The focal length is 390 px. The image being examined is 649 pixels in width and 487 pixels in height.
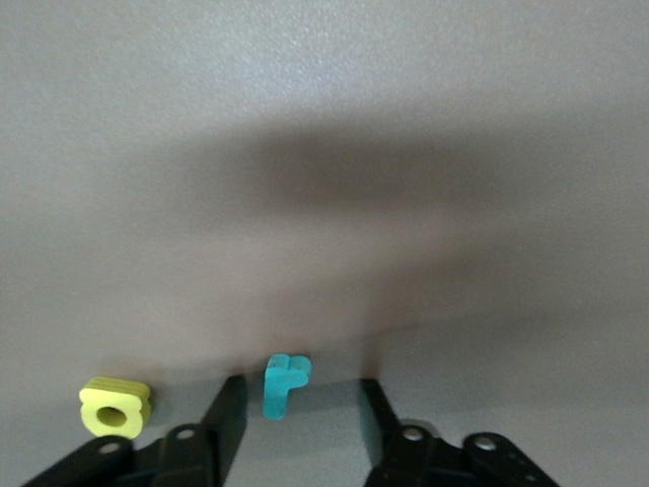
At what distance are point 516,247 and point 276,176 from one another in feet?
0.268

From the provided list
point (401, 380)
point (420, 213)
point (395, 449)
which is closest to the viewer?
point (395, 449)

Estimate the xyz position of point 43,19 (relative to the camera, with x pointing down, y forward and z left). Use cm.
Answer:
(-6.5, 11.1, 8.1)

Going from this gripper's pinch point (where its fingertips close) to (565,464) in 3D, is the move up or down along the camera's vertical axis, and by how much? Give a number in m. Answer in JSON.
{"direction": "down", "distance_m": 0.026}

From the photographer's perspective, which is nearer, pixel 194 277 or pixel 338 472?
pixel 194 277

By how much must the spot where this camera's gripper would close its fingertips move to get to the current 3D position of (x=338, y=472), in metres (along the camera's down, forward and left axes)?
(0.033, 0.001, -0.015)

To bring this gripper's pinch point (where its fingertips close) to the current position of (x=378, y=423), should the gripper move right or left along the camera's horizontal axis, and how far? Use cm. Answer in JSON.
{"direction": "right", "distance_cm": 2.6}

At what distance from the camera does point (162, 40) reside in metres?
0.112

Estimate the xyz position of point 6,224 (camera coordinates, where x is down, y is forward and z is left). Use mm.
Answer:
(-8, 133, 109)

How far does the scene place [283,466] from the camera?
165 millimetres

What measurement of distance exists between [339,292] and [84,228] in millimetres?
89

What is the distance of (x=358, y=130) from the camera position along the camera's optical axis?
0.119 metres

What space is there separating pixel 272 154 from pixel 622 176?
4.26 inches

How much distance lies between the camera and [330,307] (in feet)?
0.456

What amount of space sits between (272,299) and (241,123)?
0.196 ft

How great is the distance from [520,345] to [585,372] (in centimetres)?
2.8

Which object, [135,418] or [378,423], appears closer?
[378,423]

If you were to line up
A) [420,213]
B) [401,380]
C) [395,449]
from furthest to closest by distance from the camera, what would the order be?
1. [401,380]
2. [420,213]
3. [395,449]

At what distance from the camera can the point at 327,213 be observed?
0.418ft

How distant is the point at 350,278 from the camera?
135 millimetres

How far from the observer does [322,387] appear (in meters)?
0.151

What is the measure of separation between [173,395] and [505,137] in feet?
0.495

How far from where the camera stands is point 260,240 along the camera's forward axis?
0.432 feet

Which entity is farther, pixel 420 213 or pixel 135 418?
pixel 135 418

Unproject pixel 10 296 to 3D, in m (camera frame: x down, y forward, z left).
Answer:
(0.018, 0.142, 0.116)

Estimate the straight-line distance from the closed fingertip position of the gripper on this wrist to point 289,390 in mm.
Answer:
15

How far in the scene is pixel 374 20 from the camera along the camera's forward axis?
0.356 ft
